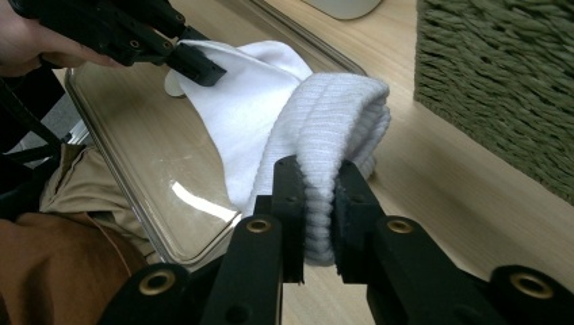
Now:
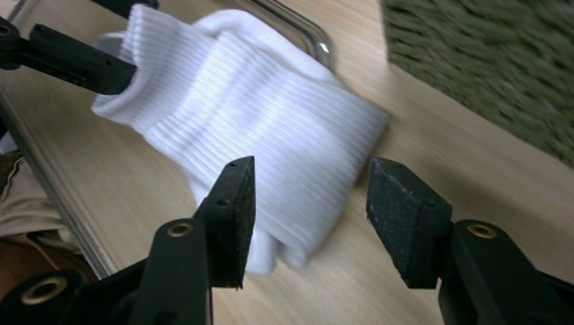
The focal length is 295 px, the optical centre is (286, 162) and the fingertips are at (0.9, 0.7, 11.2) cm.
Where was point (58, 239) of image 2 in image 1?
[113, 220]
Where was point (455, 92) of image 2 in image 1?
[465, 127]
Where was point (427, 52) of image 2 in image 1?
[446, 95]
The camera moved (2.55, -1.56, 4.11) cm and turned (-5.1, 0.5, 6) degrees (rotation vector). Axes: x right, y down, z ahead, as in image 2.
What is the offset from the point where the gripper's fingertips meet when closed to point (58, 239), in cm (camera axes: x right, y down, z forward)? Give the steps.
In image 1: (113, 220)
Lens distortion: small
With the camera's turn undone = (113, 220) rotated by (5.1, -0.5, -6) degrees = (118, 211)
Parallax in x = 118 - 58 = 60 px
Pixels from centre = 118 - 286 = -168 px
Depth = (focal length * move right - pixels from centre * move ahead) / parallax = (295 * 2.55 - (-168) * 4.11) / 60 = (752.25 - (-690.48)) / 60 = 1442.73 / 60 = 24.0 cm
Right of the camera ~ -18.7 cm
Down from the camera ~ 6.3 cm
From the fingertips = (right, down, depth) - fingertips = (-18.7, 6.3, 24.0) - (0.9, 0.7, 11.2) = (-19.6, 5.6, 12.8) cm
If I closed now, would that point be between the fingertips? no
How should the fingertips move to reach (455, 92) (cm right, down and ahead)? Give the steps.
In image 1: (465, 127)
Lens distortion: small
With the camera's turn undone = (465, 127) rotated by (5.1, -0.5, -6) degrees = (459, 82)
Parallax in y = 82 - 92 = -10 px
Pixels from centre = 82 - 162 = -80 px
Depth = (focal length * move down - pixels from centre * move ahead) / parallax = (295 * (-1.56) - (-80) * 4.11) / (-10) = (-460.2 - (-328.8)) / (-10) = -131.4 / (-10) = 13.1 cm
Right of the camera = (x - centre x) * depth / focal length = (455 - 286) * 13.1 / 295 = 7.5 cm
Down from the camera = (y - centre y) * depth / focal length = (92 - 162) * 13.1 / 295 = -3.1 cm
From the fingertips = (right, down, depth) - fingertips = (7.5, -3.1, 13.1) - (0.9, 0.7, 11.2) = (6.6, -3.8, 1.9) cm
If I closed now, would that point be between the fingertips? no
